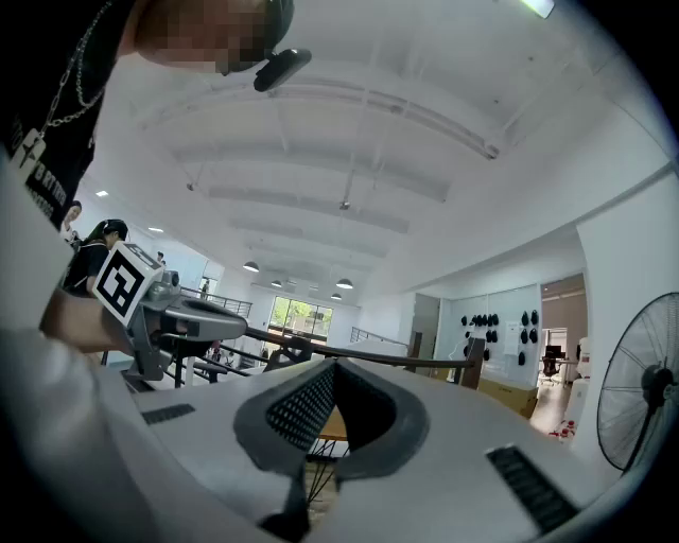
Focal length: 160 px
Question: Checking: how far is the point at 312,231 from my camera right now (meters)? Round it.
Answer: About 4.6m.

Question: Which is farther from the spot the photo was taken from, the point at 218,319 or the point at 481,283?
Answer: The point at 481,283, it's more distant.

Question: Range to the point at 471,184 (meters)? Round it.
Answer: Approximately 1.7m.

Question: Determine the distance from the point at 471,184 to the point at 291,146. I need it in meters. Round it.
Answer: Approximately 2.8m.

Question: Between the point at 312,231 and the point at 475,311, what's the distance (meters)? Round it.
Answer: Estimated: 4.8m.

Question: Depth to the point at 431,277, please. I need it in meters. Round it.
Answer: Its depth is about 2.5m.

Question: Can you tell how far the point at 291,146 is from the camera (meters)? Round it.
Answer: It's about 2.1m away.

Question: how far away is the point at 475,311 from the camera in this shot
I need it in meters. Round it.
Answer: 3.1m or so.

